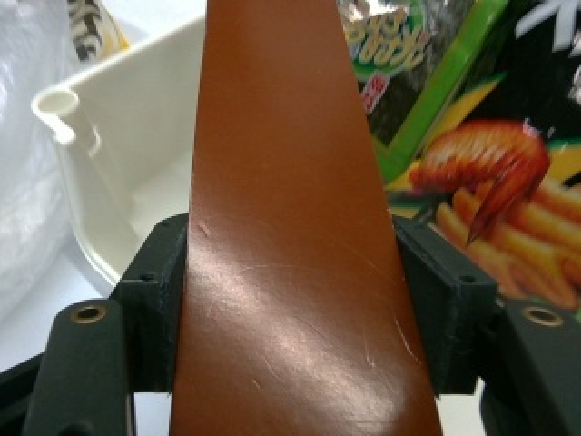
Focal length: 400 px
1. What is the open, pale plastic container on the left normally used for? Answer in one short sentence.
It is normally used for holding or organizing small items.
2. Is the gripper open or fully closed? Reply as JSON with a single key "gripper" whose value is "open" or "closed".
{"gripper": "open"}
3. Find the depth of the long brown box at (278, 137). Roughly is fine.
Roughly 0.11 m from the viewpoint.
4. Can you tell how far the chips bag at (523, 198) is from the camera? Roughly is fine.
Close to 0.15 m.
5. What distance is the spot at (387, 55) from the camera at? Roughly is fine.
Around 0.22 m.
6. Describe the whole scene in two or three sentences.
A long, glossy brown object with light scratches runs up the middle of the view, between the two black jaws of a gripper. Behind it on the left are an off-white plastic tray and some clear, crinkled plastic. On the right are colourful food packages, one of them printed with a picture of a cooked chicken wing.
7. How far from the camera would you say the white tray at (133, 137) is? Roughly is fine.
About 0.20 m from the camera.
